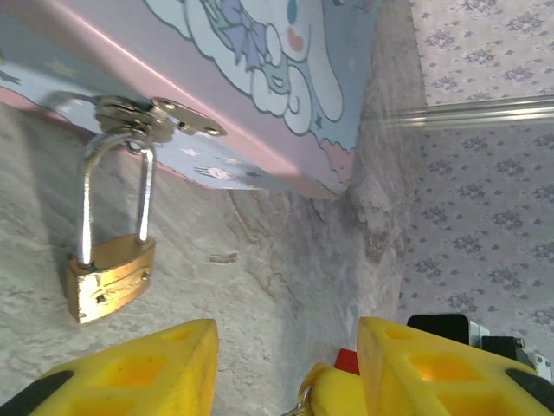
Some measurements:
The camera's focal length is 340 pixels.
Which of the spot at pixel (36,184) and the spot at pixel (382,200) is at the greater distance from the camera?
the spot at pixel (382,200)
Tell me how far into the scene the spot at pixel (128,62) sits, measured from the camera. (in cm)
approx. 6 centimetres
Order the spot at pixel (481,133) and the spot at pixel (176,298) by distance to the camera: which is closest?
the spot at pixel (176,298)
Pick the farther one: the spot at pixel (506,323) or the spot at pixel (290,55).
the spot at pixel (506,323)
